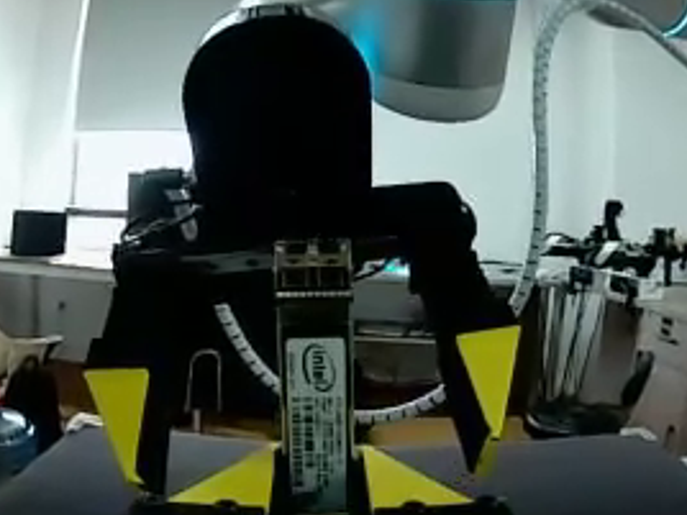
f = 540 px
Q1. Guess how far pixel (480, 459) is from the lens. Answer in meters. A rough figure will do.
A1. 0.14 meters

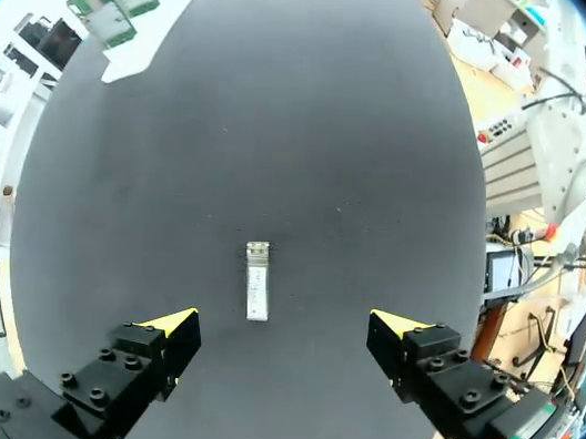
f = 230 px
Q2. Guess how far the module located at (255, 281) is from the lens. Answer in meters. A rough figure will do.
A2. 0.15 meters

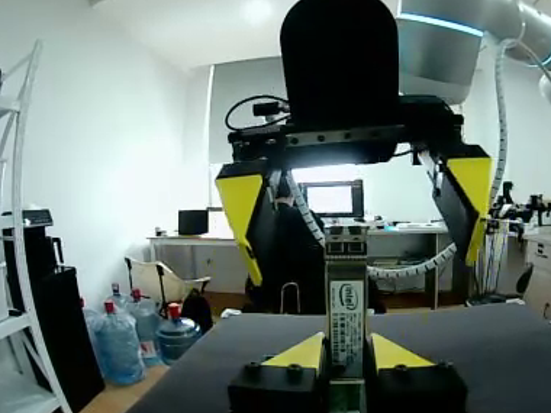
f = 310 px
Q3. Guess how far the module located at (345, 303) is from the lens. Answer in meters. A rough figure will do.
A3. 0.10 meters

